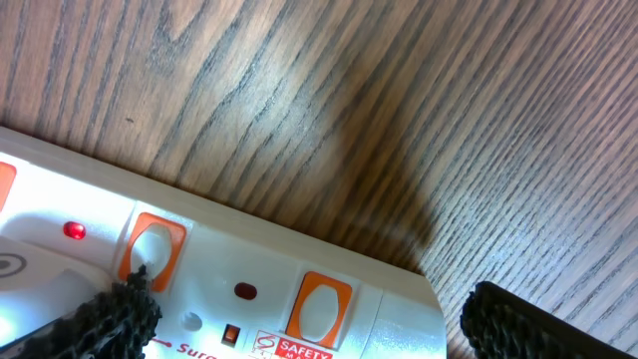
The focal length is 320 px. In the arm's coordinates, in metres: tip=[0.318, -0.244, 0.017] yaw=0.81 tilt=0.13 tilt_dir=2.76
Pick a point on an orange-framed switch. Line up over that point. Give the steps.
Orange-framed switch: pixel (321, 305)
Where the gripper would land: (316, 290)
Error right in the picture ≈ 0.002 m
Error up in the picture ≈ -0.005 m
Picture right, in the arm's axes = (cos(yaw), sin(yaw)) = (cos(0.81), sin(0.81)) = (0.689, 0.724)
Picture up, in the arm's axes = (-sin(yaw), cos(yaw)) = (-0.724, 0.689)
Move = error right · picture right + error up · picture up = 0.002 · (0.689, 0.724) + (-0.005) · (-0.724, 0.689) = (0.005, -0.002) m
New position = tip + move = (0.318, -0.244) + (0.005, -0.002) = (0.323, -0.246) m
Distance to move = √(0.005² + (-0.002)²) = 0.005 m
Lined up to begin with (within 0.02 m)? 0.005 < 0.02, so yes
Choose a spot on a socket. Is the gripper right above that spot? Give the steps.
Socket: pixel (400, 309)
Where the gripper would land: (316, 290)
Error right in the picture ≈ 0.026 m
Error up in the picture ≈ -0.006 m
Picture right, in the arm's axes = (cos(yaw), sin(yaw)) = (cos(0.81), sin(0.81)) = (0.689, 0.724)
Picture up, in the arm's axes = (-sin(yaw), cos(yaw)) = (-0.724, 0.689)
Move = error right · picture right + error up · picture up = 0.026 · (0.689, 0.724) + (-0.006) · (-0.724, 0.689) = (0.022, 0.015) m
New position = tip + move = (0.318, -0.244) + (0.022, 0.015) = (0.340, -0.229) m
Distance to move = √(0.022² + 0.015²) = 0.027 m
Lined up (within 0.02 m)? 0.027 ≥ 0.02, so no
